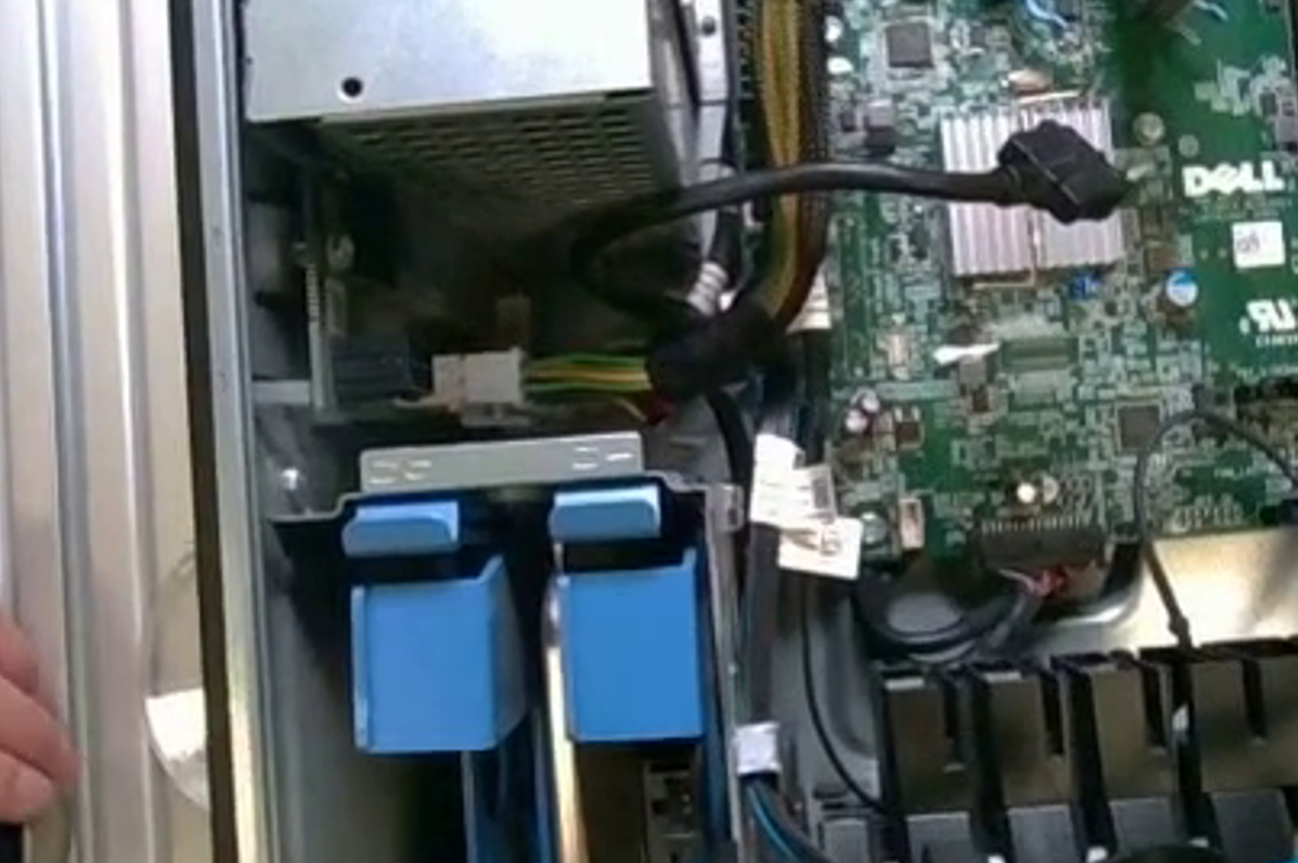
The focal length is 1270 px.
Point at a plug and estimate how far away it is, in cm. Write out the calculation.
Location: (1051, 162)
Endpoints: (1019, 135), (1101, 217)
Size in the image = sqrt((1101 - 1019)^2 + (217 - 135)^2) = 116 px
Real size: about 2.4 cm
Distance = focal length * real size / size in the image = 1270 * 2.4 / 116 = 26.3 cm
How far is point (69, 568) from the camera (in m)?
0.360
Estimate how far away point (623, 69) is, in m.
0.191
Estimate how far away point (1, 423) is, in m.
0.363
